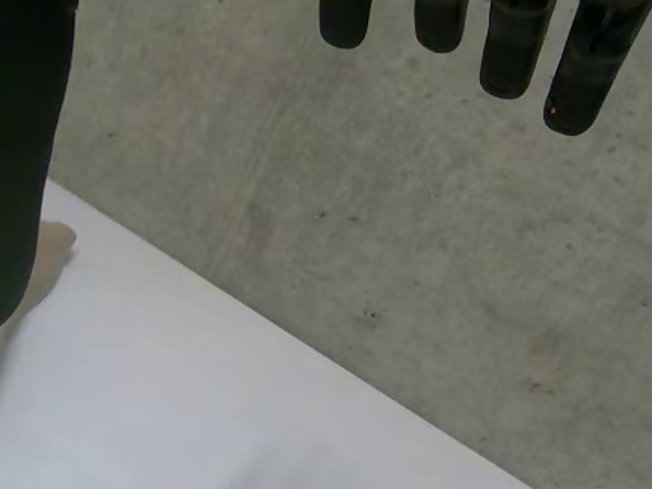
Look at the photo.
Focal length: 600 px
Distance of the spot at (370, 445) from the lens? 61.2 centimetres
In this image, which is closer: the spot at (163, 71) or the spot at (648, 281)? The spot at (648, 281)
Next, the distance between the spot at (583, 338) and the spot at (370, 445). 26.2 centimetres
